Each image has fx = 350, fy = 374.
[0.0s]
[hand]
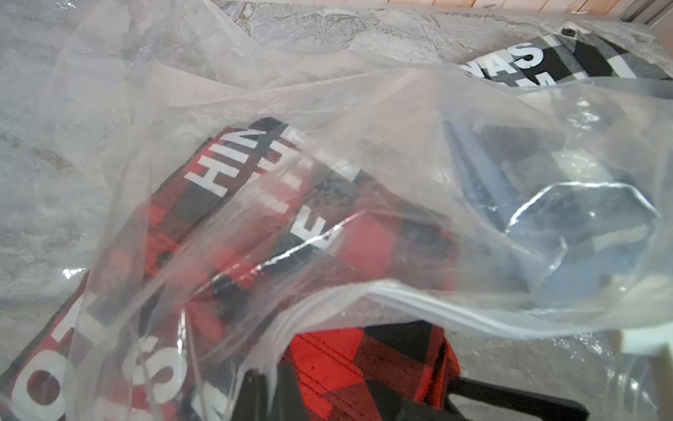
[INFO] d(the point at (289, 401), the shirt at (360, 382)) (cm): 14
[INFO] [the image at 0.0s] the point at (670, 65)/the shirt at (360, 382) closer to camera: shirt at (360, 382)
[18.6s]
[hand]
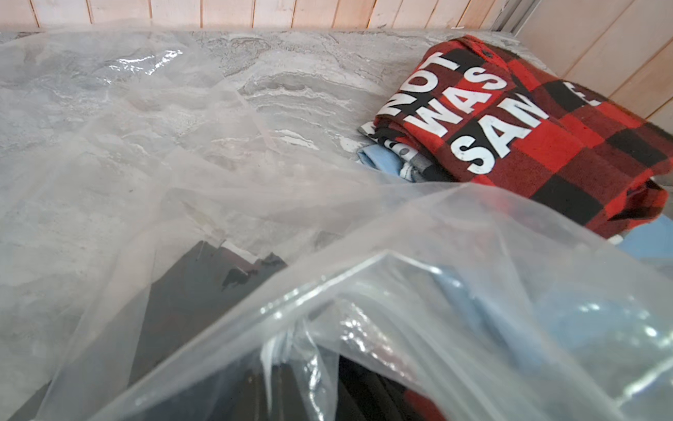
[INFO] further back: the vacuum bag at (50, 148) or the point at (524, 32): point at (524, 32)
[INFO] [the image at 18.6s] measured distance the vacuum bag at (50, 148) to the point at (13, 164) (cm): 3
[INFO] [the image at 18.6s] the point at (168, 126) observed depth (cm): 32
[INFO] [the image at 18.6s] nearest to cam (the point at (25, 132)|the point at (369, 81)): point at (25, 132)
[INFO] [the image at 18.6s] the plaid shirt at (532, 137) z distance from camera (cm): 33
